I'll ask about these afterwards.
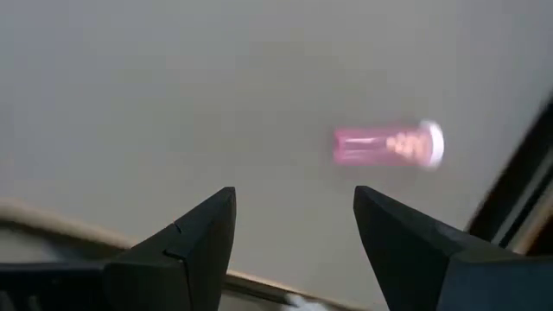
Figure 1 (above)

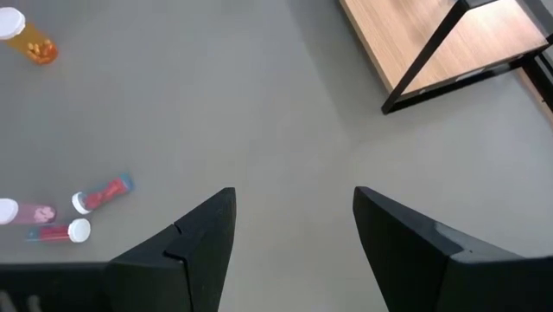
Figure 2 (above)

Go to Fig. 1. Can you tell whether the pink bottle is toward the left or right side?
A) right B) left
A
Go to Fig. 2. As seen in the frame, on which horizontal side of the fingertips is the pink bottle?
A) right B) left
B
